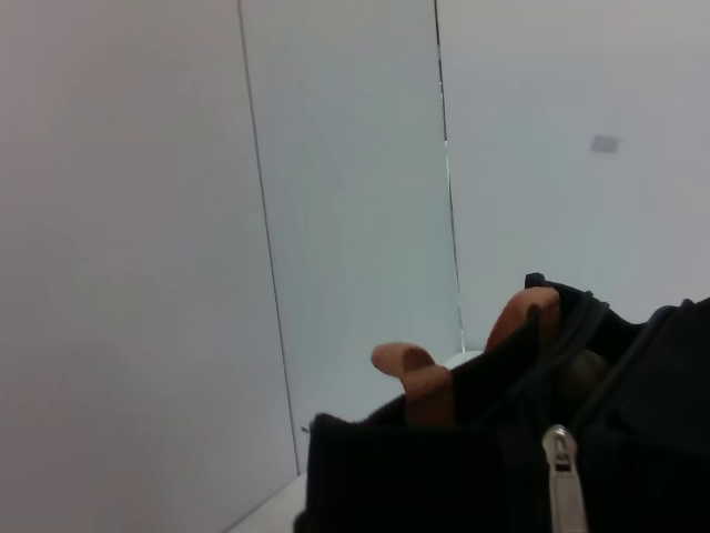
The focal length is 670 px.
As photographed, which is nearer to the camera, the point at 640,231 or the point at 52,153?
the point at 52,153

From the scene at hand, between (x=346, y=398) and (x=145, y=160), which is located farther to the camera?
(x=346, y=398)

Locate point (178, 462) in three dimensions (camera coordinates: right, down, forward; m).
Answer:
(-0.126, 0.143, 0.505)

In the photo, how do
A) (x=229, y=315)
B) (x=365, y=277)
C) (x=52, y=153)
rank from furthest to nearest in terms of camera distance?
(x=365, y=277)
(x=229, y=315)
(x=52, y=153)

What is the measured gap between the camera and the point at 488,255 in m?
0.88

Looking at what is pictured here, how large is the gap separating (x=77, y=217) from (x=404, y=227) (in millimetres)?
419

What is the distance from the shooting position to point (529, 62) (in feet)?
2.61

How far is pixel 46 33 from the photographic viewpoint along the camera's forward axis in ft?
1.38

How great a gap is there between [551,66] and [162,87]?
48.4 centimetres

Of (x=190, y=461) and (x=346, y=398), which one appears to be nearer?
(x=190, y=461)

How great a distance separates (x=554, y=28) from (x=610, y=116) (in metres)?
0.12

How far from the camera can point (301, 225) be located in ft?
2.06

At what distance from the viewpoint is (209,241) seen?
53.4cm

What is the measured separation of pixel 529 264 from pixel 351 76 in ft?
1.13

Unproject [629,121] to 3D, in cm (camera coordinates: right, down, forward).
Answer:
(32.0, -16.8, 77.6)

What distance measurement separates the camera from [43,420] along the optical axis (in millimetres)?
415

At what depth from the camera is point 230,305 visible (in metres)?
0.55

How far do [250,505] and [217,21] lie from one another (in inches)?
15.63

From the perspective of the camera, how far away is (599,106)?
0.78 m

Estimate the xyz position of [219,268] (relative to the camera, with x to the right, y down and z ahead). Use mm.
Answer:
(-103, -1, 543)

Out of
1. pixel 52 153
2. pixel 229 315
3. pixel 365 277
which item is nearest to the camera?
pixel 52 153

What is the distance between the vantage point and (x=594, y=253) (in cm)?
82.8

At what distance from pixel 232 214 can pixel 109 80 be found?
0.14m
